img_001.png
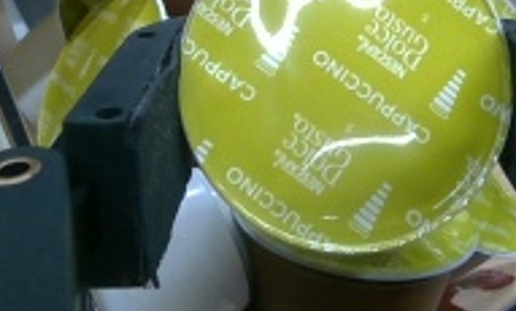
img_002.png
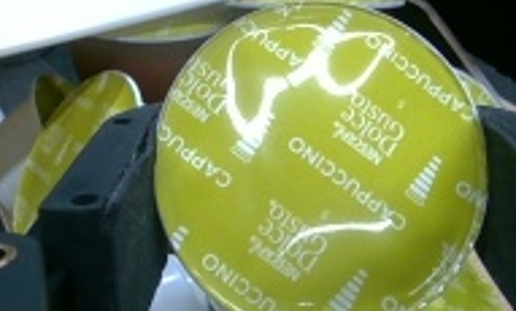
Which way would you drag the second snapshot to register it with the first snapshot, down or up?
Up.
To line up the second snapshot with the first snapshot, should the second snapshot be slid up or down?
Up.
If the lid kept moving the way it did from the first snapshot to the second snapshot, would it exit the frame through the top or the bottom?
The bottom.
